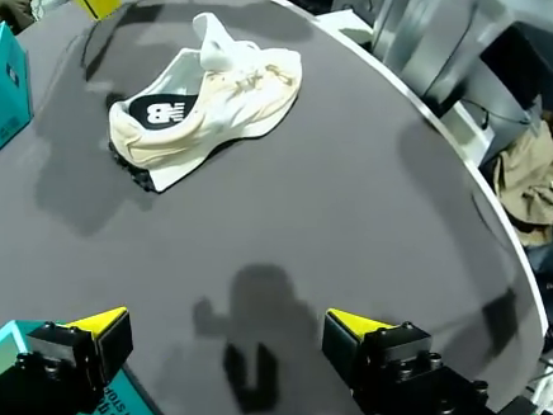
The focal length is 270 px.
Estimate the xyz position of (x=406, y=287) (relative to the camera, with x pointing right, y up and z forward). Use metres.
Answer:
(0.175, -0.102, 0.315)

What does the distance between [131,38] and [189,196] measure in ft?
1.35

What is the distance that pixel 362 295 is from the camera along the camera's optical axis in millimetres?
304

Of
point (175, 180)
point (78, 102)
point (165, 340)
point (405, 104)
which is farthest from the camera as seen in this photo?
point (405, 104)

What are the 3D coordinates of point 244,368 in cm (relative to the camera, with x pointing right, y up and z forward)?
(-3.1, -17.7, 25.7)

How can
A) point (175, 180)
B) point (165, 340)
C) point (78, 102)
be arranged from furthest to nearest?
point (78, 102) > point (175, 180) > point (165, 340)

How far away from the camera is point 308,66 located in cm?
43.4

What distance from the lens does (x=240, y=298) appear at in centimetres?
28.4

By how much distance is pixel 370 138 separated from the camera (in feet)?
1.28

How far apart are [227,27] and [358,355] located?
0.58m

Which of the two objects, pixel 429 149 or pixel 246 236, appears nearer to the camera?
pixel 246 236

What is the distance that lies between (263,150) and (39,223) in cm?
34.2

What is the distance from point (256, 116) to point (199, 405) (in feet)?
1.17

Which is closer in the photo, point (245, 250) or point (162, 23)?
point (245, 250)

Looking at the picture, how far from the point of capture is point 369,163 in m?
0.37

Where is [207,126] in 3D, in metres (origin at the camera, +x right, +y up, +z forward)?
(-0.074, 0.090, 0.280)

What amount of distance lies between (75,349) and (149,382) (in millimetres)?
261

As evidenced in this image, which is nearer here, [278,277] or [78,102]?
[278,277]

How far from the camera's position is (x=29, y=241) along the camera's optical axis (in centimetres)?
26.0

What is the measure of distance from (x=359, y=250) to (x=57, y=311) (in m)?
0.40

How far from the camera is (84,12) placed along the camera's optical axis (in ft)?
1.57

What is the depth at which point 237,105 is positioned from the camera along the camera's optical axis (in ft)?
0.97

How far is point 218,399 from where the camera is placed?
23.9 centimetres
